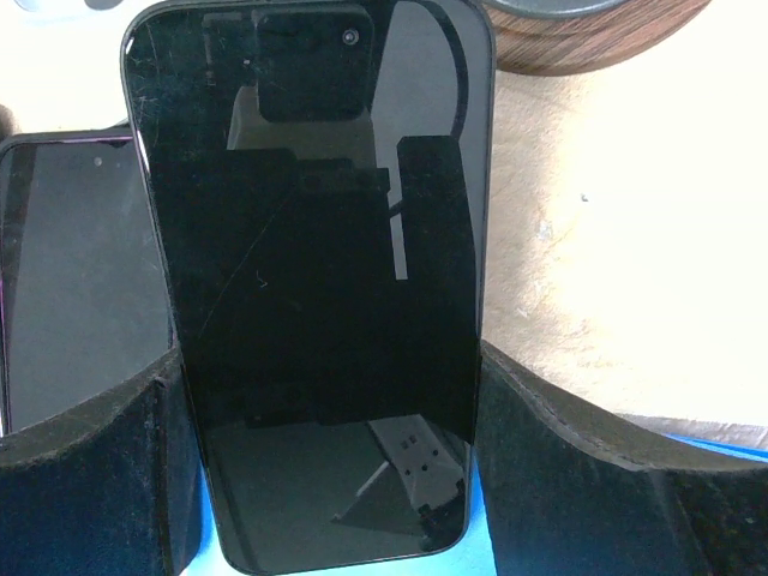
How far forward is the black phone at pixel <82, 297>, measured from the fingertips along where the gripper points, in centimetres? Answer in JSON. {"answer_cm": 2.7}
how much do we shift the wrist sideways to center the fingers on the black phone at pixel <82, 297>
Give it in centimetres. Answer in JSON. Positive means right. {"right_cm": -8.7}
